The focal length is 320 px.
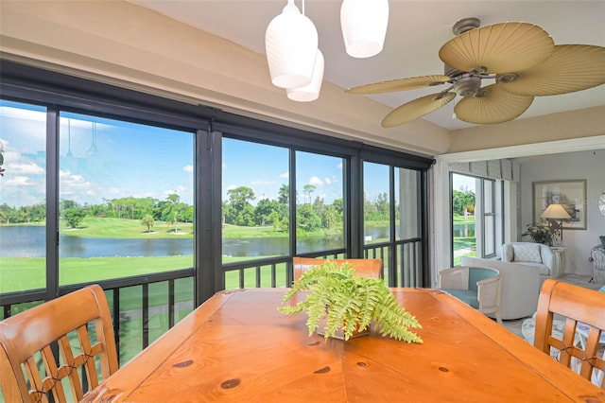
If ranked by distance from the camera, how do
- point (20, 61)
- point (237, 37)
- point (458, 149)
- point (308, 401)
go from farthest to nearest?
point (458, 149), point (237, 37), point (20, 61), point (308, 401)

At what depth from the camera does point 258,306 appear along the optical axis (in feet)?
4.55

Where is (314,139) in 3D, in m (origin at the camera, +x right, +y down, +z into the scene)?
(0.11, -0.58, 3.03)

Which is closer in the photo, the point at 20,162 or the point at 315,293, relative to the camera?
the point at 315,293

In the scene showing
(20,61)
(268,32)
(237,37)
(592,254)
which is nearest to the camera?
(268,32)

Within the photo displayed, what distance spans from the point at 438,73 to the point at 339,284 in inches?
87.4

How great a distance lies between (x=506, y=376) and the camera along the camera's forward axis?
0.80m

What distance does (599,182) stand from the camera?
541 centimetres

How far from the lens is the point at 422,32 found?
6.48 feet

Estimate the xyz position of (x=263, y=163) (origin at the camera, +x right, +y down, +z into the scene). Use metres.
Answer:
(-0.34, -0.33, 2.82)

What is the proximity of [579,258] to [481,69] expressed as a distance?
20.6ft

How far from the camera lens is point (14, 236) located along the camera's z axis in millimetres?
1618

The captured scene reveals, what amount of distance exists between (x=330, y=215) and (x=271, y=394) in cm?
268

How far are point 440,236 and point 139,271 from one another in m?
3.84

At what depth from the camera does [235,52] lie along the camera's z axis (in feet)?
6.93

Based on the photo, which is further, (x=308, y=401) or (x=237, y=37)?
(x=237, y=37)

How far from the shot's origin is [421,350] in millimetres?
942

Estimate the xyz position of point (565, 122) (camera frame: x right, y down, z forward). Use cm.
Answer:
(285, -86, 350)

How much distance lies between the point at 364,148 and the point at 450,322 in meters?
2.61

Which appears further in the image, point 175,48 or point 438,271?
point 438,271

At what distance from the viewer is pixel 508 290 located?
3.53 m

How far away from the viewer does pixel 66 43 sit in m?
1.47

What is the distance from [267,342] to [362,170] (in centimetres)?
278
